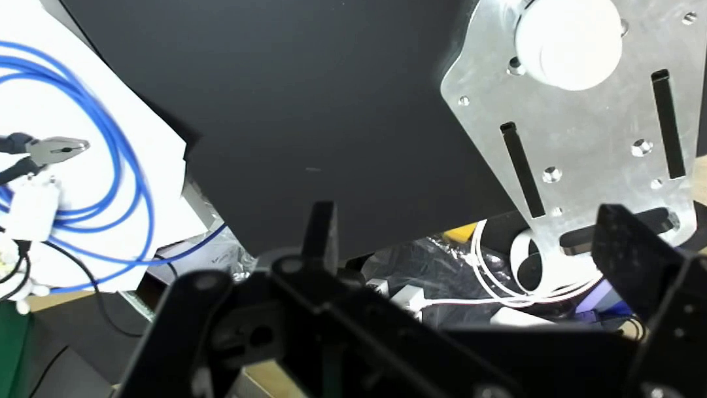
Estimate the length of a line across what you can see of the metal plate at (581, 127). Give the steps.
Physical span ≈ 19.2 cm
Opposite edges: (441, 83), (701, 101)
Apparent span = √((701 − 441)² + (101 − 83)²) = 261 px
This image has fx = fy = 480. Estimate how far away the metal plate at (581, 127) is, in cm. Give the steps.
Distance = focal length × physical span / apparent span = 480 × 19.2 / 261 = 35.3 cm
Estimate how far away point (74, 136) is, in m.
0.469
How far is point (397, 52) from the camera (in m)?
0.377
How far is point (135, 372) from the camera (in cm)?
8.2
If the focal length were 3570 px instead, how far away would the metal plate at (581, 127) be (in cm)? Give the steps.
Distance = focal length × physical span / apparent span = 3570 × 19.2 / 261 = 262.6 cm
